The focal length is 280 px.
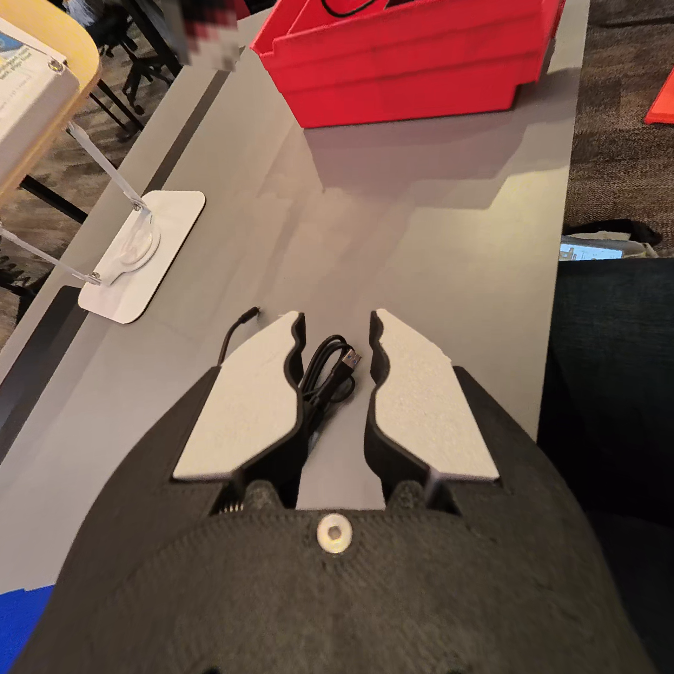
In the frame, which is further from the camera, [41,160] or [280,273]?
[41,160]

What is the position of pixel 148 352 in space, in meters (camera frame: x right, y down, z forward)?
(-0.234, 0.020, 0.352)

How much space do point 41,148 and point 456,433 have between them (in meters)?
0.459

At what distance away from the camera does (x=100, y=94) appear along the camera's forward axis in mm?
3158

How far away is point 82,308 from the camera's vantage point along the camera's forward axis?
0.439m

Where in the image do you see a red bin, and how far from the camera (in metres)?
[401,62], 0.279 metres

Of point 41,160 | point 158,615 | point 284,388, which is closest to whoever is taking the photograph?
point 158,615

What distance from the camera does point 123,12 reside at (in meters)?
2.079

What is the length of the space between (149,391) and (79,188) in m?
3.167

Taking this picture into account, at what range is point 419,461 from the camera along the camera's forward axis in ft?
0.211

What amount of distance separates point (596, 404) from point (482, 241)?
0.543ft

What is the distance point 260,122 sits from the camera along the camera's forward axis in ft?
1.489

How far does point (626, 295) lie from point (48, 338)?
28.74 inches

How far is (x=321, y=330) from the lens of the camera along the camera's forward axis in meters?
0.277

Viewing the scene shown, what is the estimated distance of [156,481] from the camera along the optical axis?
0.060 meters

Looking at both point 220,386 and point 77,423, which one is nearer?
point 220,386

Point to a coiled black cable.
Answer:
[326, 379]

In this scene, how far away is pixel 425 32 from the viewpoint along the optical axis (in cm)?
25.0

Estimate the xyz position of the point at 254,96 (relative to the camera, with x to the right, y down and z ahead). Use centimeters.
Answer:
(-14.4, -41.9, 49.1)
